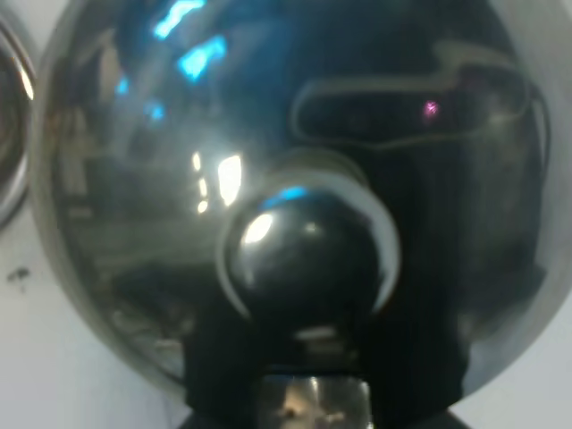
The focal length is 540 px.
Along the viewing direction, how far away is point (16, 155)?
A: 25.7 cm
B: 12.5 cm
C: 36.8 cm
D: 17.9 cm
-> D
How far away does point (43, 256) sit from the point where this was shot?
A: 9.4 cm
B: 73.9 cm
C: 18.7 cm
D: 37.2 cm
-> C
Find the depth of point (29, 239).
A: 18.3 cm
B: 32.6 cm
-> A
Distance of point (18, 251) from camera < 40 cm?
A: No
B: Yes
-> B
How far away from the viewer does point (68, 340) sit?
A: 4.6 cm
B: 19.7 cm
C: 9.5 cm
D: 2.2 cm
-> B
